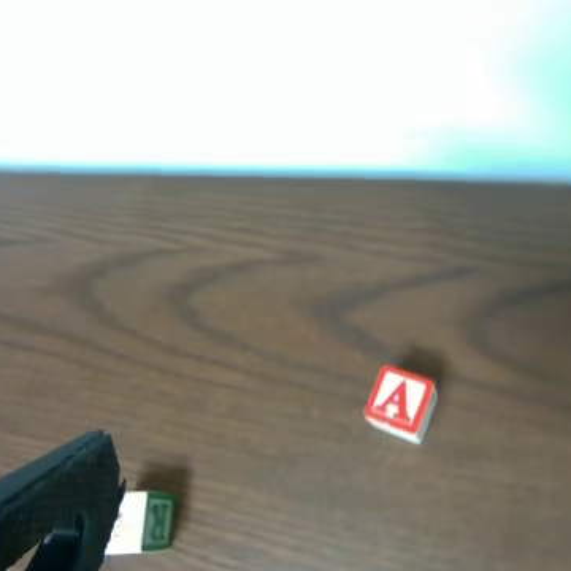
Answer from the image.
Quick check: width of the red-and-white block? ~3.2 cm
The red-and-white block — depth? ~26.8 cm
